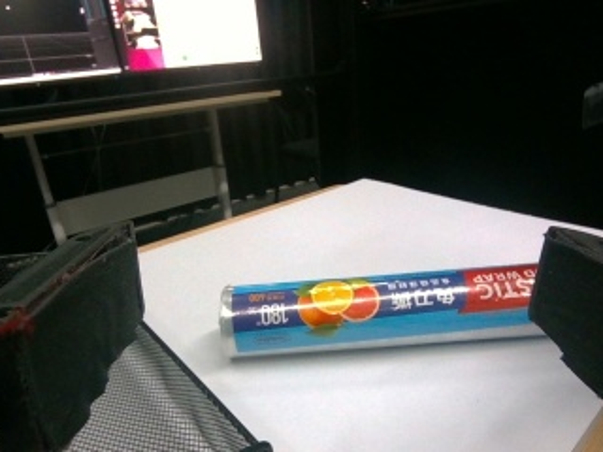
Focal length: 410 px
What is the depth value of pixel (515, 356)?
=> The depth is 0.33 metres.
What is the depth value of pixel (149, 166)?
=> The depth is 2.10 metres.
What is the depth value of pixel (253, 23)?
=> The depth is 1.90 metres.
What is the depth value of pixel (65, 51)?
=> The depth is 1.53 metres.
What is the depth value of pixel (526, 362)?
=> The depth is 0.32 metres.
